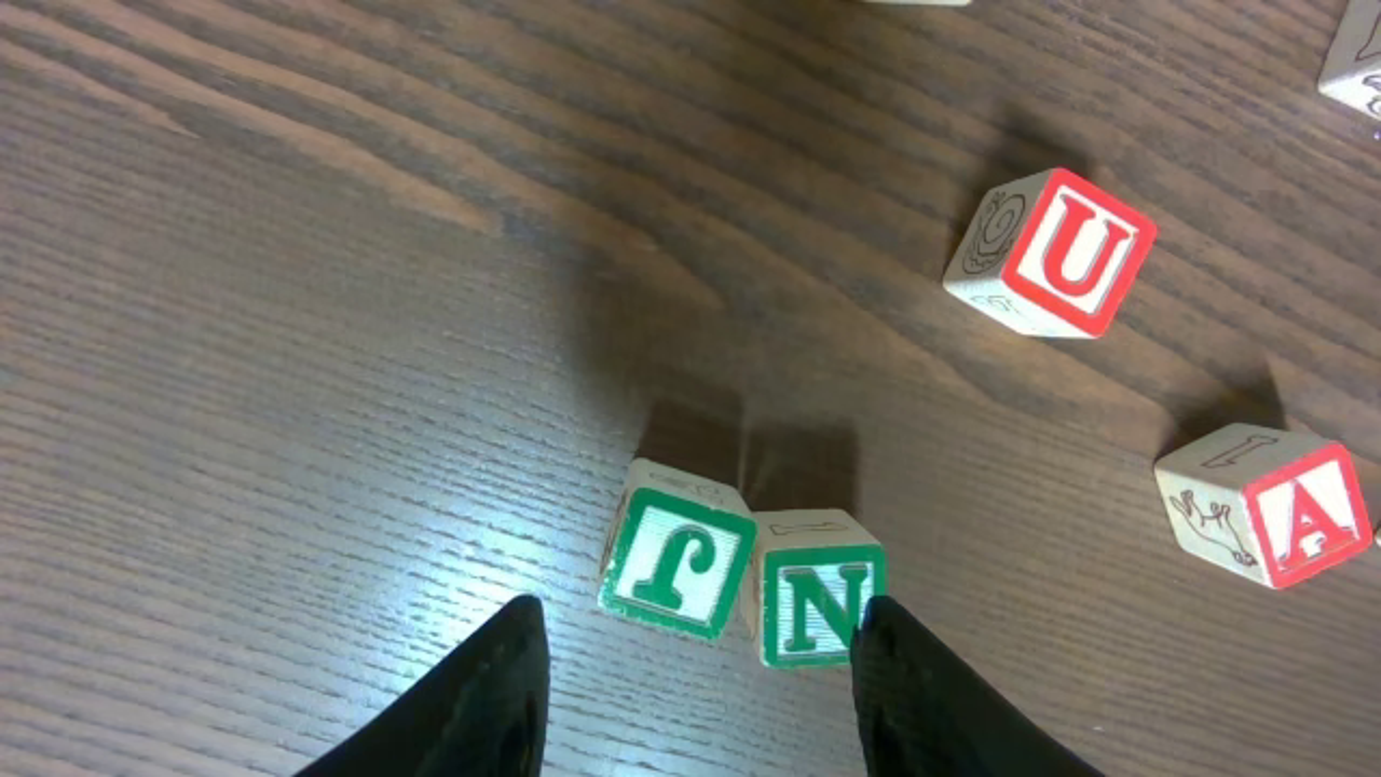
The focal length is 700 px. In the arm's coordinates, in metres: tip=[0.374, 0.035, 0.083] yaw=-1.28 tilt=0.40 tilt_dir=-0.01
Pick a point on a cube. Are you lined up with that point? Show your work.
Cube: at (682, 532)
Going straight down, the gripper lands at: (656, 521)
Error right in the image ≈ 0.005 m
Error up in the image ≈ -0.003 m
Image right, in the arm's axes = (cos(yaw), sin(yaw)) = (cos(-1.28), sin(-1.28)) = (0.287, -0.958)
Image up, in the arm's axes = (-sin(yaw), cos(yaw)) = (0.958, 0.287)
Move = error right × image right + error up × image up = 0.005 × (0.287, -0.958) + (-0.003) × (0.958, 0.287) = (-0.001, -0.006) m
New position = tip + move = (0.374, 0.035) + (-0.001, -0.006) = (0.373, 0.029) m
Distance to move = √((-0.001)² + (-0.006)²) = 0.006 m
Lined up (within 0.02 m)? 0.006 < 0.02, so yes
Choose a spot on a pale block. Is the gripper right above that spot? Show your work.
Pale block: at (1341, 78)
Going straight down, the gripper lands at: (656, 521)
Error right in the image ≈ 0.187 m
Error up in the image ≈ 0.112 m
Image right, in the arm's axes = (cos(yaw), sin(yaw)) = (cos(-1.28), sin(-1.28)) = (0.287, -0.958)
Image up, in the arm's axes = (-sin(yaw), cos(yaw)) = (0.958, 0.287)
Move = error right × image right + error up × image up = 0.187 × (0.287, -0.958) + 0.112 × (0.958, 0.287) = (0.161, -0.147) m
New position = tip + move = (0.374, 0.035) + (0.161, -0.147) = (0.535, -0.112) m
Distance to move = √(0.161² + (-0.147)²) = 0.218 m
Lined up (within 0.02 m)? 0.218 ≥ 0.02, so no
